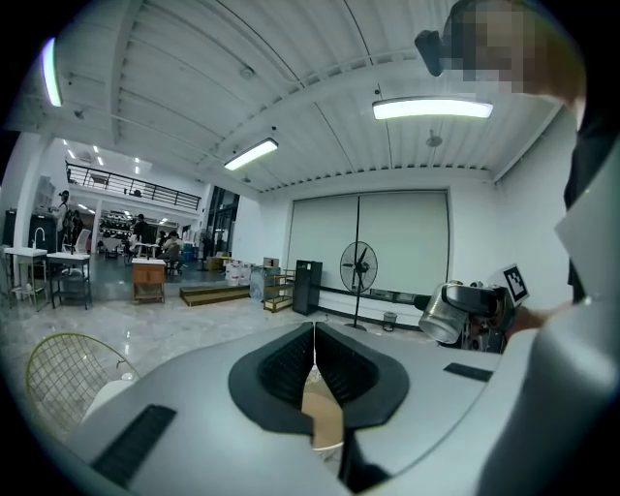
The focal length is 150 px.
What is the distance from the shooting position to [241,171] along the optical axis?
9.753 feet

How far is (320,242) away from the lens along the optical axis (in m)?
3.394

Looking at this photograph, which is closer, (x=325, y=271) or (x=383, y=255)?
(x=383, y=255)

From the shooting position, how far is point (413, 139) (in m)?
1.584

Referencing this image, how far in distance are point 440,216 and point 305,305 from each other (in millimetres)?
3086

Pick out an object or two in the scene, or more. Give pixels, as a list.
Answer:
- container (443, 317)

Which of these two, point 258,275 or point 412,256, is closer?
point 412,256

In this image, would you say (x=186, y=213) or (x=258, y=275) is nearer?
(x=258, y=275)

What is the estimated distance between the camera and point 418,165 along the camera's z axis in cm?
212.6

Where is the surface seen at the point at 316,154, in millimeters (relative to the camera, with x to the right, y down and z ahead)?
(44, -1686, 2314)

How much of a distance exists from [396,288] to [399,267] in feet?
1.285

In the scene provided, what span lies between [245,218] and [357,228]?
11.991ft

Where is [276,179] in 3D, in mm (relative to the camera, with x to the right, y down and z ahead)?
(-916, -1738, 3351)

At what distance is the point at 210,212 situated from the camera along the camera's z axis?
6091 millimetres

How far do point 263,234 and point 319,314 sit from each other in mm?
2682

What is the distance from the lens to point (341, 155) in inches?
89.73

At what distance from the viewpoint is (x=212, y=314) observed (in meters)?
2.120

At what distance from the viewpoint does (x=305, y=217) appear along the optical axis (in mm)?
3659
